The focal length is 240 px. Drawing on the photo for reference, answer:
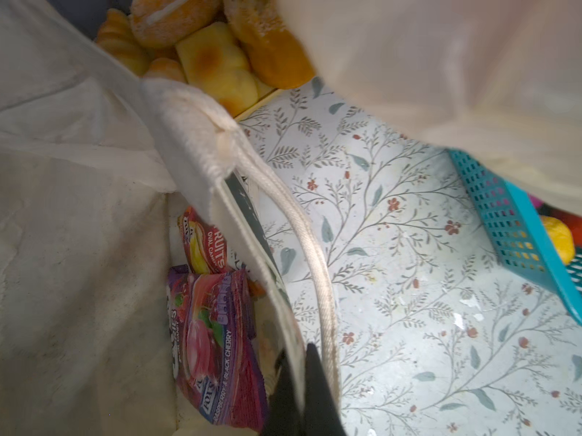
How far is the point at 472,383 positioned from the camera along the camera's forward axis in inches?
10.79

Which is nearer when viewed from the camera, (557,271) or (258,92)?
(557,271)

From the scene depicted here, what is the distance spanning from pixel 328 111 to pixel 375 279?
21.7 cm

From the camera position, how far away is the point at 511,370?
0.271 meters

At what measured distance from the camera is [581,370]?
264 millimetres

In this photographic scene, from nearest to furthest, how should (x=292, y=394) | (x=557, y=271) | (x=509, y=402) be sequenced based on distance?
(x=292, y=394), (x=557, y=271), (x=509, y=402)

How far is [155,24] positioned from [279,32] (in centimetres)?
14.9

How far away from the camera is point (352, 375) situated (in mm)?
288

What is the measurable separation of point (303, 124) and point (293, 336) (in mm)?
299

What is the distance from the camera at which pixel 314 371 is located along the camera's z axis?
7.7 centimetres

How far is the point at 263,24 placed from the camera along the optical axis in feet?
0.855

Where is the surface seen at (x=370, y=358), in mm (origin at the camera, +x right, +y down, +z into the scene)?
(95, 156, 288)

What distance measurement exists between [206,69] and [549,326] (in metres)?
0.496

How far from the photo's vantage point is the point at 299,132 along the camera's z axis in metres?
0.333

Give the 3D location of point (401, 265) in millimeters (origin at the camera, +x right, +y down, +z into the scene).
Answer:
(138, 55, 298)

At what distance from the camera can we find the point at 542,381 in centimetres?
26.7

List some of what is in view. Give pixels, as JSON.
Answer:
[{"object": "purple candy packet", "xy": [215, 340]}, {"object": "red candy packet", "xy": [204, 242]}, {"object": "canvas tote", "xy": [64, 264]}]

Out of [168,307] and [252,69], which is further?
[252,69]
